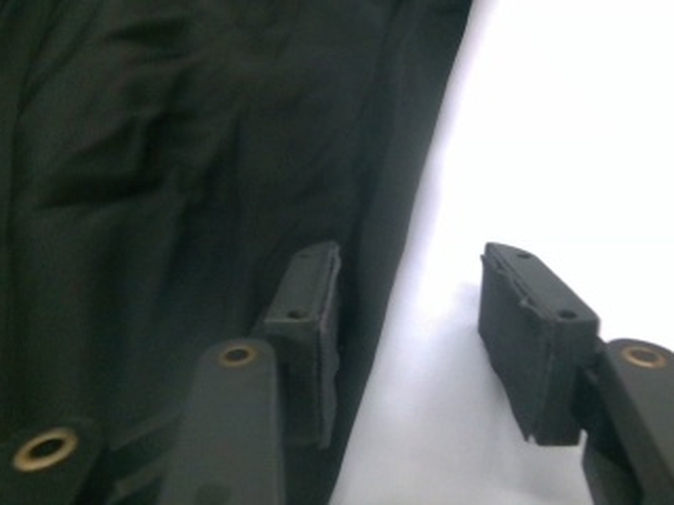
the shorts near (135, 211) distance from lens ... 5.1 inches
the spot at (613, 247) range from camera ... 5.0 inches
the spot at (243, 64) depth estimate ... 6.2 inches
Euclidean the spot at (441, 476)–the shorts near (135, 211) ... 4.1 inches
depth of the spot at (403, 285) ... 4.5 inches
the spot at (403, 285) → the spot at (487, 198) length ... 1.8 inches
